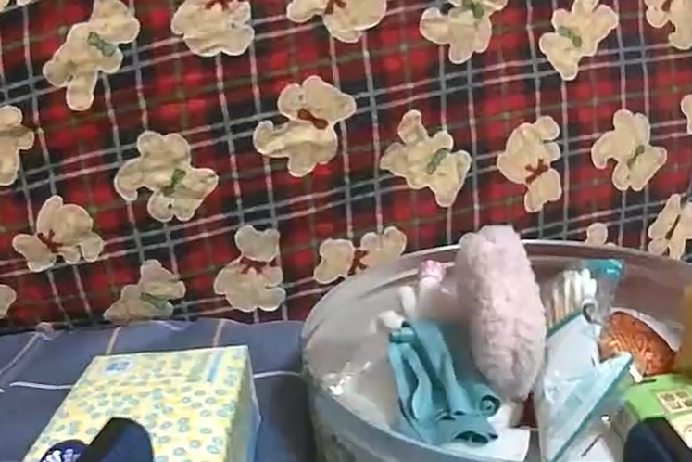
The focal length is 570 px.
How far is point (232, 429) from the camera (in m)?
0.229
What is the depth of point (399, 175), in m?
0.442
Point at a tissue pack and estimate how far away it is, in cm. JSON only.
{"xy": [194, 403], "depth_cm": 23.5}
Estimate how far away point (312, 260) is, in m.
0.451
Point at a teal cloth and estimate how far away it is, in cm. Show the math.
Position in the image: (446, 403)
Edge pixels: (397, 389), (482, 377)
Apparent size = √((482 - 397)² + (389 - 377)²) = 86 px
Actual size ≈ 4.1 cm
Distance = focal length × actual size / apparent size = 570 × 4.1 / 86 = 27.2 cm
